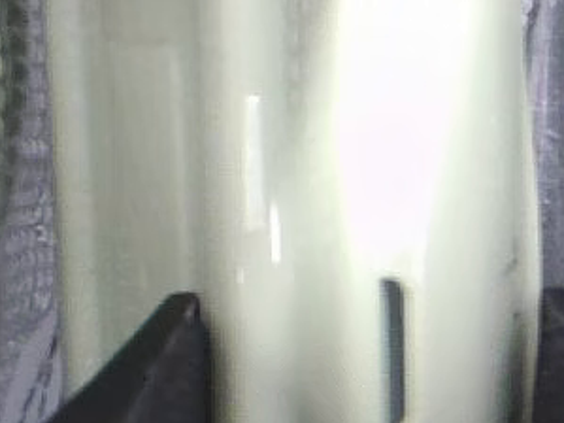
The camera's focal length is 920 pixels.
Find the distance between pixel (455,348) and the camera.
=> 9.2 cm
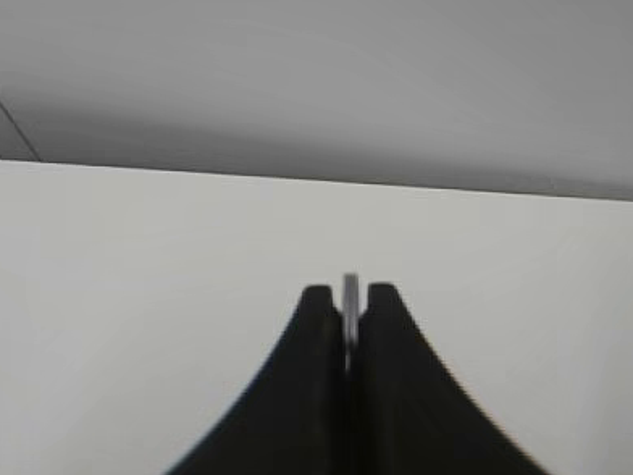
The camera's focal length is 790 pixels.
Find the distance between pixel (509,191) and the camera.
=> 43.0 cm
